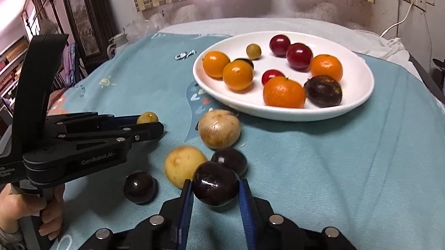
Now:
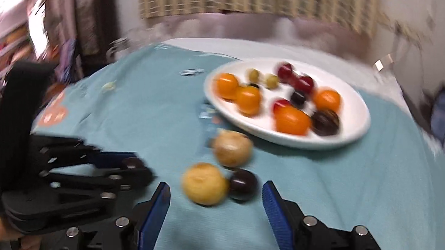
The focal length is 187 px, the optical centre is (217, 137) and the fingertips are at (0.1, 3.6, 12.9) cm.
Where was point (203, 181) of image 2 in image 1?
[179, 164]
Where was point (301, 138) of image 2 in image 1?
[295, 110]
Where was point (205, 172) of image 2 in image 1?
[182, 155]
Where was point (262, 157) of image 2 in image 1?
[253, 135]
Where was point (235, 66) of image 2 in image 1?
[224, 43]
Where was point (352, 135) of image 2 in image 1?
[356, 102]
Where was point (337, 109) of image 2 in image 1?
[336, 74]
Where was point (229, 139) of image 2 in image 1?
[213, 119]
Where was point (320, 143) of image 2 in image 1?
[317, 114]
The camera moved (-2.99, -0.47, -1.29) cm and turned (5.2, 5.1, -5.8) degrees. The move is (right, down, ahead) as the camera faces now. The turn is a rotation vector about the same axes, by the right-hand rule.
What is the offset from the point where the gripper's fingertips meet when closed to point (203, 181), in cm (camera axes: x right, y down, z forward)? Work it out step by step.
Same point in image 1: (179, 164)
Lens distortion: small
Corrected for the turn = (179, 164) rotated by (-5.2, -5.1, 5.8) degrees = (157, 177)
Parallax in x = 157 - 203 = -46 px
Pixels from centre = 157 - 217 = -60 px
Depth = (focal length · move right - pixels from centre · move ahead) / parallax = (187 · (-2.99) - (-60) · (-1.29)) / (-46) = (-559.13 - 77.4) / (-46) = -636.53 / (-46) = 13.8 cm
Right of the camera = (x - centre x) · depth / focal length = (203 - 217) · 13.8 / 187 = -1.0 cm
Down from the camera = (y - centre y) · depth / focal length = (181 - 137) · 13.8 / 187 = 3.2 cm
Offset = (right, down, depth) - fingertips = (-1.0, 3.2, 13.8) - (0.1, 3.6, 12.9) = (-1.1, -0.4, 0.9) cm
If I closed now, would that point be between the fingertips? maybe
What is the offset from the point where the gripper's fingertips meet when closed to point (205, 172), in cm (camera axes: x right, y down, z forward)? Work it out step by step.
Same point in image 1: (182, 155)
Lens distortion: small
Corrected for the turn = (182, 155) rotated by (-5.2, -5.1, 5.8) degrees = (161, 168)
Parallax in x = 161 - 205 = -44 px
Pixels from centre = 161 - 217 = -56 px
Depth = (focal length · move right - pixels from centre · move ahead) / parallax = (187 · (-2.99) - (-56) · (-1.29)) / (-44) = (-559.13 - 72.24) / (-44) = -631.37 / (-44) = 14.3 cm
Right of the camera = (x - centre x) · depth / focal length = (205 - 217) · 14.3 / 187 = -0.9 cm
Down from the camera = (y - centre y) · depth / focal length = (172 - 137) · 14.3 / 187 = 2.7 cm
Offset = (right, down, depth) - fingertips = (-0.9, 2.7, 14.3) - (0.1, 3.6, 12.9) = (-1.0, -0.9, 1.4) cm
If I closed now, would that point be between the fingertips? no
